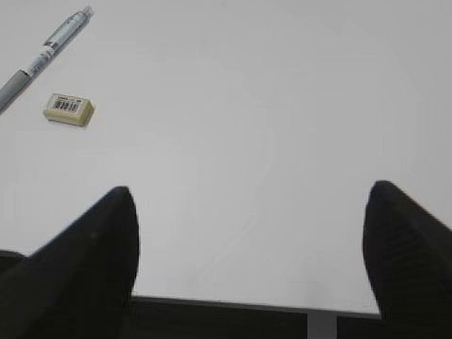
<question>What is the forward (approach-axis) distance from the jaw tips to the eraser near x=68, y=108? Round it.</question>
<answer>Roughly 10 inches.</answer>
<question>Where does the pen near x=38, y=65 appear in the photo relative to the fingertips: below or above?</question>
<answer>Above.</answer>
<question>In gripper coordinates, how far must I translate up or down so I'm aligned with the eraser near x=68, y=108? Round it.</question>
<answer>3 inches down.</answer>
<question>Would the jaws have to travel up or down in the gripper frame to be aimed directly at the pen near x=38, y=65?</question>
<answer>Down.</answer>
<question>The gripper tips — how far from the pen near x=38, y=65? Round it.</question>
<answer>Roughly 14 inches.</answer>
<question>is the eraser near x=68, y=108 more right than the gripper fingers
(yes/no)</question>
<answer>No.</answer>
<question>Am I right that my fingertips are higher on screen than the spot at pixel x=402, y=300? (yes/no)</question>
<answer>Yes.</answer>
